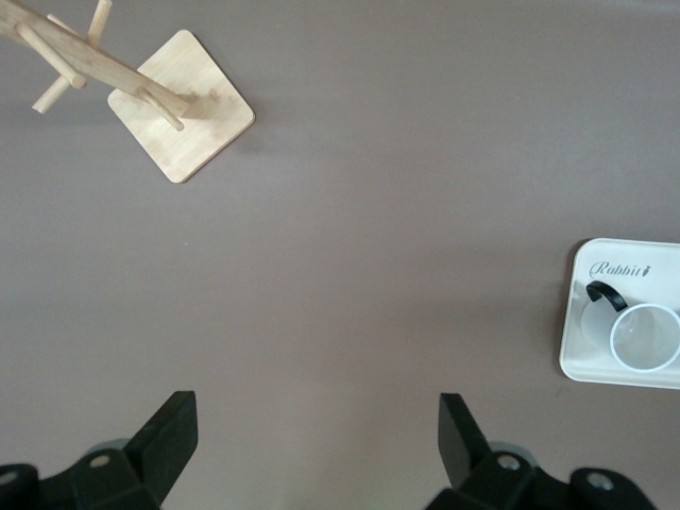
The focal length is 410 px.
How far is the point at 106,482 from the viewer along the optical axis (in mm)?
96

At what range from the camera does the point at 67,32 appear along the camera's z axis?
340 millimetres

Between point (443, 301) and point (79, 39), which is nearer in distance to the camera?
point (79, 39)

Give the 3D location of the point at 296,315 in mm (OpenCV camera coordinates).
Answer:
(-72, 86, 641)

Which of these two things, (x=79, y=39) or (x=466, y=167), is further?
(x=466, y=167)

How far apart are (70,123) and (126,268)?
0.760 feet

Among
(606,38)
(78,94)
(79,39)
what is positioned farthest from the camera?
(78,94)

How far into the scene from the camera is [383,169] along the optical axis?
606 millimetres

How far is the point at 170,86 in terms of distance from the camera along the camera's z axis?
0.590 m

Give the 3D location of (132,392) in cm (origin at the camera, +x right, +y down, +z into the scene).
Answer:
(-34.6, 21.8, 67.0)

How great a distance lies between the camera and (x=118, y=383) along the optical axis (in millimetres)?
669

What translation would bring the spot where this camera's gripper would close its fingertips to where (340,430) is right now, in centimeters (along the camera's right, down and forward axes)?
(0.6, 21.5, 50.1)

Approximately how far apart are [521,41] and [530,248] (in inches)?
11.54

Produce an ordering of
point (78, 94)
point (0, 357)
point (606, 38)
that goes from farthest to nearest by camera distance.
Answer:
point (0, 357), point (78, 94), point (606, 38)

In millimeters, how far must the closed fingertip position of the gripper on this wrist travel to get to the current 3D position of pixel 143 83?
458

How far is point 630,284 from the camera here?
61.2 cm

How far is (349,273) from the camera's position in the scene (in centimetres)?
63.0

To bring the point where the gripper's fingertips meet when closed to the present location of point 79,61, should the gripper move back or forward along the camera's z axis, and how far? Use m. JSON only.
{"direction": "forward", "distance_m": 0.201}

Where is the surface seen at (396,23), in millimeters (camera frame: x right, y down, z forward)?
(75, -333, 577)

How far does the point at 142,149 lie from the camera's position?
2.020 ft

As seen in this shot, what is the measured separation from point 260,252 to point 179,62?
11.66 inches

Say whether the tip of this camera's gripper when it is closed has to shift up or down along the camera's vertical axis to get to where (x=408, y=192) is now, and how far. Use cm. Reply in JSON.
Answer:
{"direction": "up", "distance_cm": 16.1}

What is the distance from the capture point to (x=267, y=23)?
1.916 feet

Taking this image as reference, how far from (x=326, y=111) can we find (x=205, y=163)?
0.196 m

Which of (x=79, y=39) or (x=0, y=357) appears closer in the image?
(x=79, y=39)

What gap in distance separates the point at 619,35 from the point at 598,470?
674 millimetres

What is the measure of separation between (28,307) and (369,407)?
572mm
